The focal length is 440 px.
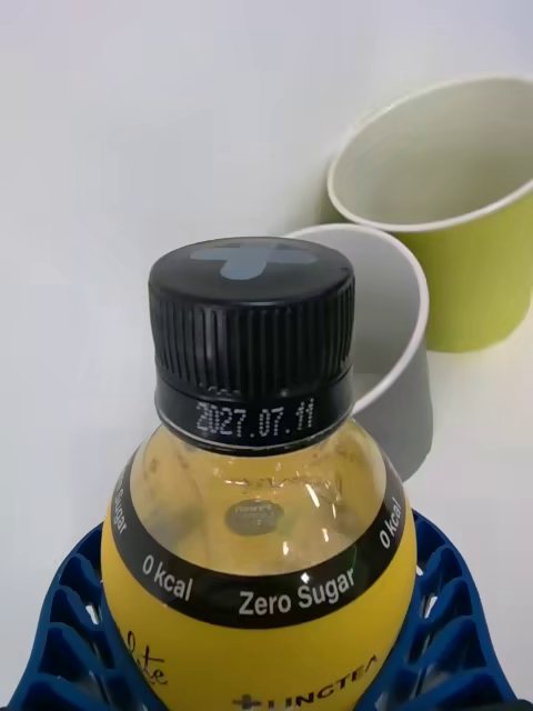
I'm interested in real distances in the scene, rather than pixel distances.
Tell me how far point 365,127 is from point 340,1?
0.111 meters

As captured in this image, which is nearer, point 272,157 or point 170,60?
point 170,60

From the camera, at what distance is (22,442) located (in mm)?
350

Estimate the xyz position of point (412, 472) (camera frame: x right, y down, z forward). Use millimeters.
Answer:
(158, 123, 465)

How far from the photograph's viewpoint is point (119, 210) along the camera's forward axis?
1.095 feet

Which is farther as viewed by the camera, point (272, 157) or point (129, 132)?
point (272, 157)

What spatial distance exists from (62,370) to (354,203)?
0.332 metres

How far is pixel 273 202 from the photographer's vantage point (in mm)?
425

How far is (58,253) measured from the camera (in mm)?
317

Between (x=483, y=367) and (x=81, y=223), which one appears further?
(x=483, y=367)

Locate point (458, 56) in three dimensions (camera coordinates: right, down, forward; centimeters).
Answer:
(22.5, -35.1, 50.3)

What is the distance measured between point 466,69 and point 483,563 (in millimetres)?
553

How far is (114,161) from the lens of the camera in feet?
1.067

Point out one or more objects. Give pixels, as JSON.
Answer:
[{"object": "PET bottle", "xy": [258, 488]}]

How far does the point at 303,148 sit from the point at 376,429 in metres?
0.281

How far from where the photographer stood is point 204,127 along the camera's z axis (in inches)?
13.85

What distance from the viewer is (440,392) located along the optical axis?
50.9 cm

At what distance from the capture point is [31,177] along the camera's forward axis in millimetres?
300
